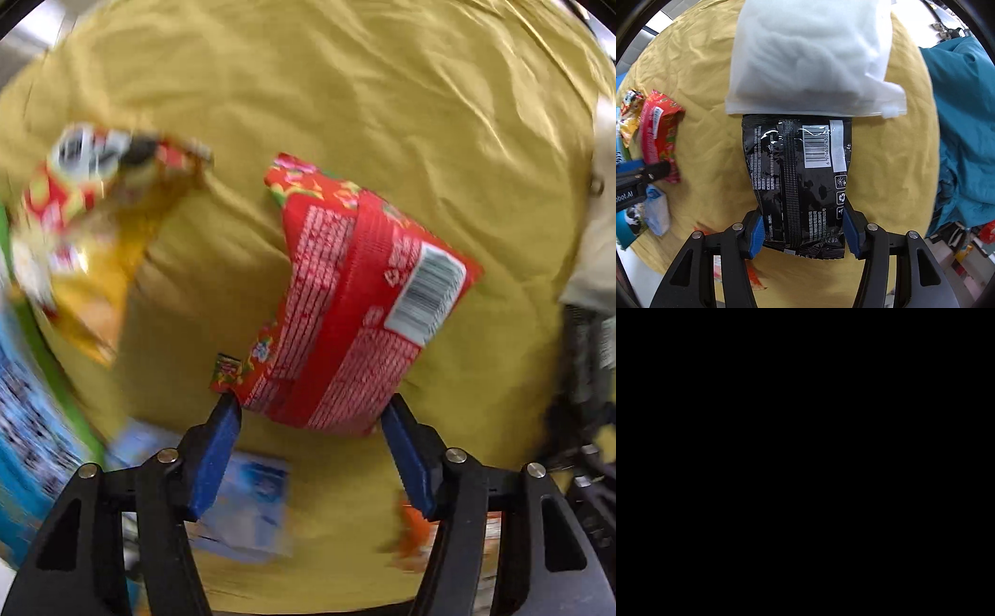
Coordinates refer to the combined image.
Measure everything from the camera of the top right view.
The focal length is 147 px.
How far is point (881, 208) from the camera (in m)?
0.117
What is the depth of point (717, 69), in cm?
9.5
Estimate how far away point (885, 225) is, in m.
0.121
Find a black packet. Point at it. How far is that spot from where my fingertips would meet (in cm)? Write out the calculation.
Where the fingertips would meet: pixel (803, 200), depth ≈ 12.9 cm
Black packet: pixel (798, 180), depth ≈ 8.9 cm
Ahead = object depth - fingertip depth = 8.9 - 12.9 = -4.0 cm
Right of the fingertips ≈ -0.4 cm
Down from the fingertips ≈ -2.4 cm
Total distance = √(ahead² + right² + down²) = √((-4.0)² + (-0.4)² + (-2.4)²) = 4.7 cm
